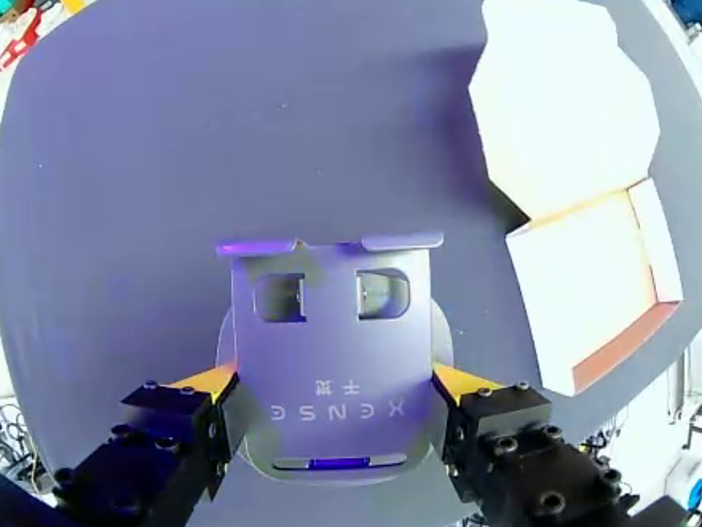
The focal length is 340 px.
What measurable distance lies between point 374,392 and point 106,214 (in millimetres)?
267

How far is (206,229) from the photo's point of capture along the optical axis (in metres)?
0.239

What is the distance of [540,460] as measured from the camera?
2.14 inches

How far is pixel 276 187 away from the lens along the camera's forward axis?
245mm

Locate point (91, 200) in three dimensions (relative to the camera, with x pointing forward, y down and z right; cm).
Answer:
(23.1, -5.2, -23.0)

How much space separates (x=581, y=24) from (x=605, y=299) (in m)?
0.257

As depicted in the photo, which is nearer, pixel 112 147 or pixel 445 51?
pixel 112 147

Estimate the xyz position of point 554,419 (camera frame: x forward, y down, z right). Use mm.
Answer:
(250, 149, 191)

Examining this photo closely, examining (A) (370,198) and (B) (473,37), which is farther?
(B) (473,37)

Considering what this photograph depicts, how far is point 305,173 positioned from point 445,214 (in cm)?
11.3

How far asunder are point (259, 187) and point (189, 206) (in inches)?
2.31

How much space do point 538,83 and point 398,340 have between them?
216 millimetres

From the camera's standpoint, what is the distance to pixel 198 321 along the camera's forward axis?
232 millimetres

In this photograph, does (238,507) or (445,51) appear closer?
(238,507)

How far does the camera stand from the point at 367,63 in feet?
0.856

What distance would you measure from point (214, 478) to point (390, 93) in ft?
0.935

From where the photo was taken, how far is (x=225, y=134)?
0.805 feet

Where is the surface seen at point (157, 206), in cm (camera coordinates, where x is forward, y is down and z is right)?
(23.6, -4.4, -15.5)

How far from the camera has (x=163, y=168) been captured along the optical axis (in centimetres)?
23.9

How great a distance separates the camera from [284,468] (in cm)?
9.5

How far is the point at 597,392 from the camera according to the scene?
0.256m
